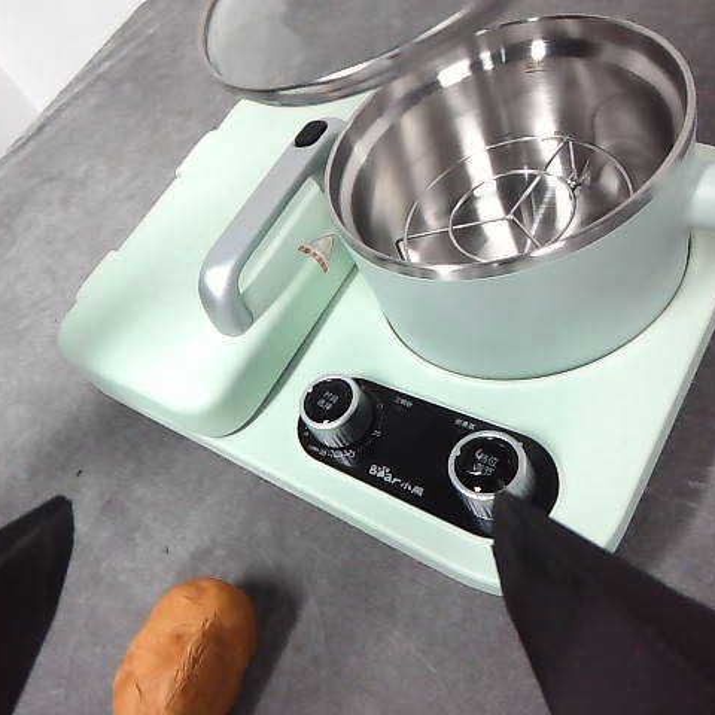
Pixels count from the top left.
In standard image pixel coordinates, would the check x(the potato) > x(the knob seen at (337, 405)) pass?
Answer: No.
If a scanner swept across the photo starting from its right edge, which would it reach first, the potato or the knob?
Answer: The knob.
